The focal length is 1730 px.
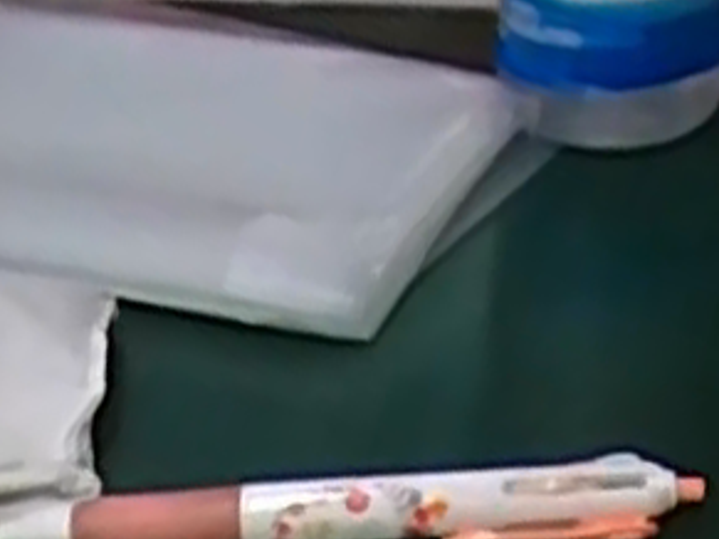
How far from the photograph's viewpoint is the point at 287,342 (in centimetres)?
42.4

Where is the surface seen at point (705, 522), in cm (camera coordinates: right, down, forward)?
(7.1, 5.2, 35.2)

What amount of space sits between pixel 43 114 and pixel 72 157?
0.032 metres

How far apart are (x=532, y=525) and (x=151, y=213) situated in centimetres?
13.0

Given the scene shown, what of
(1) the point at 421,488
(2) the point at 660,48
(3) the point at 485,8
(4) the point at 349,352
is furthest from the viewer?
(3) the point at 485,8

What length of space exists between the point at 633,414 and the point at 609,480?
70 mm

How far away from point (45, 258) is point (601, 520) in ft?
0.534

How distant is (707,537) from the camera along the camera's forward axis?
351mm

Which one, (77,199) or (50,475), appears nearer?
(50,475)

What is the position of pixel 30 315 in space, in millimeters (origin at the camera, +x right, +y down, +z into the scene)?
(-76, 11, 401)

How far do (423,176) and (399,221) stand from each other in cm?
2.9

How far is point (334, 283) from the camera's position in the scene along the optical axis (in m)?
0.422

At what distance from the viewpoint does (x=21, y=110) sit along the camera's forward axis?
1.560 ft

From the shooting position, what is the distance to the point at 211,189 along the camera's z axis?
1.399 ft

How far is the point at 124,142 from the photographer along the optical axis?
0.453m

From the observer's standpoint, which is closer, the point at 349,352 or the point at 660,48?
the point at 349,352

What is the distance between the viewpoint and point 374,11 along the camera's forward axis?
2.034ft

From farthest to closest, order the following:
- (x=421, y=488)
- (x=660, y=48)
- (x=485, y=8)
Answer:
(x=485, y=8), (x=660, y=48), (x=421, y=488)

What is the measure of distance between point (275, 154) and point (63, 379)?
0.300 ft

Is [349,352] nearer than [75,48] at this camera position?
Yes

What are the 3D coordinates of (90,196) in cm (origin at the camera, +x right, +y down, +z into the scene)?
(-6.7, -1.8, 43.1)

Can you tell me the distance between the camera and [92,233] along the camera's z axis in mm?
428

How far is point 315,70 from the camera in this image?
0.513m
